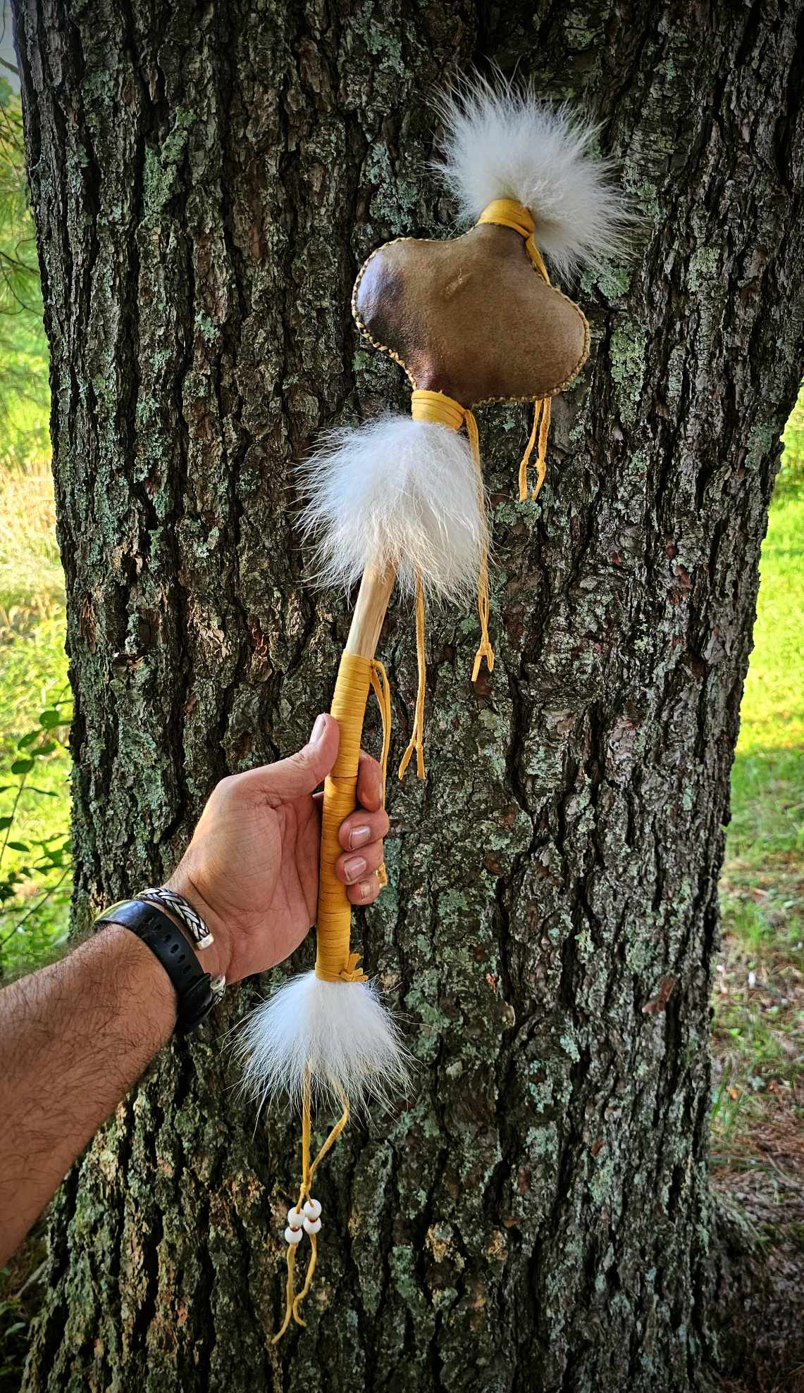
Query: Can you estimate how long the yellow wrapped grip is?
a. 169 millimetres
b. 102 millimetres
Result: a. 169 millimetres
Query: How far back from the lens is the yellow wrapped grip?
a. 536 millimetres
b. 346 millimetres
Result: a. 536 millimetres
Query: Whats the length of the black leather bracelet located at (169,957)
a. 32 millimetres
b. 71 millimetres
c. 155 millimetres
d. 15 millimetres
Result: b. 71 millimetres
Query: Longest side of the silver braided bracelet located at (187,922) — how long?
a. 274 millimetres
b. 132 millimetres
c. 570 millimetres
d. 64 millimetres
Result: d. 64 millimetres
